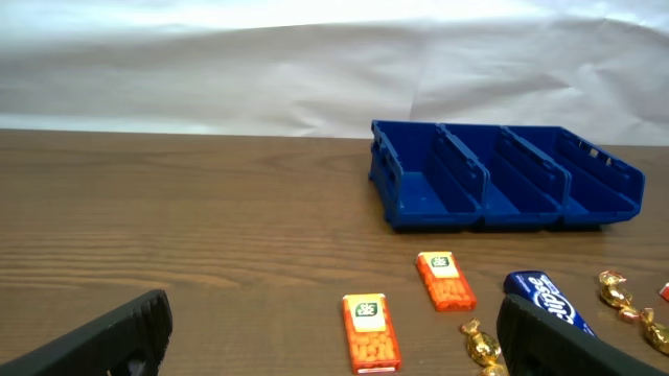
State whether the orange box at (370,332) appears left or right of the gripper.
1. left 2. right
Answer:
2
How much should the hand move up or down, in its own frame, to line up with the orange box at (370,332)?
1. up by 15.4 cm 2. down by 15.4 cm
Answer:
2
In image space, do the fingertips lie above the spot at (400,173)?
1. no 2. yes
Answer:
1
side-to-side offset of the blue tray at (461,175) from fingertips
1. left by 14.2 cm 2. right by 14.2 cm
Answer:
2
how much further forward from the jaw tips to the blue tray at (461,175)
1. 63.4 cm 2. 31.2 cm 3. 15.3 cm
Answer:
2
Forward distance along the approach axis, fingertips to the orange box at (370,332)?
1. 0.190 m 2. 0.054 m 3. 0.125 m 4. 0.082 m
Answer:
3
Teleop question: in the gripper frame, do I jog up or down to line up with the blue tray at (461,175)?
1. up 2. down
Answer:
2
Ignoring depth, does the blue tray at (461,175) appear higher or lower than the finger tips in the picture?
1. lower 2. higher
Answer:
2
